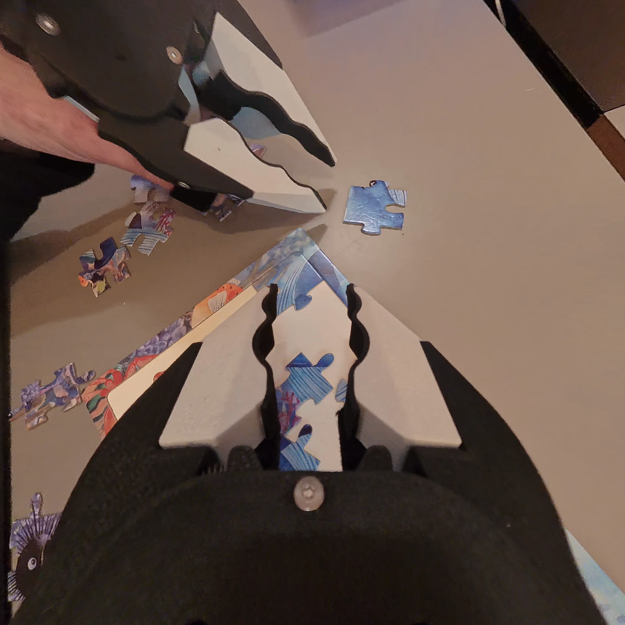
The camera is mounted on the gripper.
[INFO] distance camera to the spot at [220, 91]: 148 mm
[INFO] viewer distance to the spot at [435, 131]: 221 mm
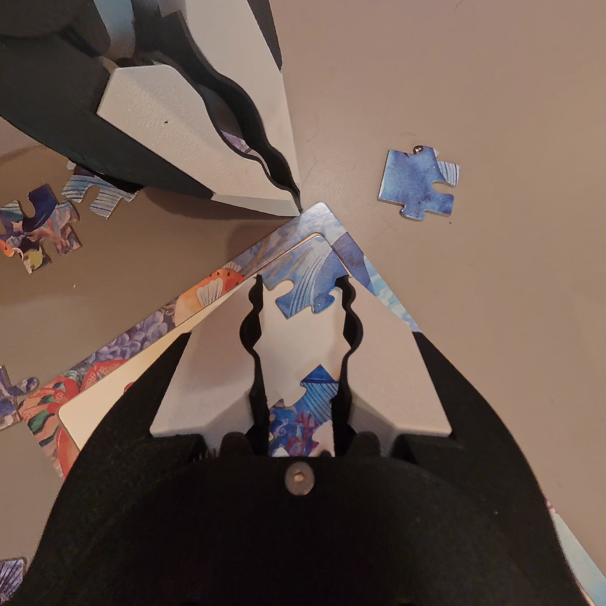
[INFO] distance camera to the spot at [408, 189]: 161 mm
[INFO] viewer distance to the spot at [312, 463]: 52 mm
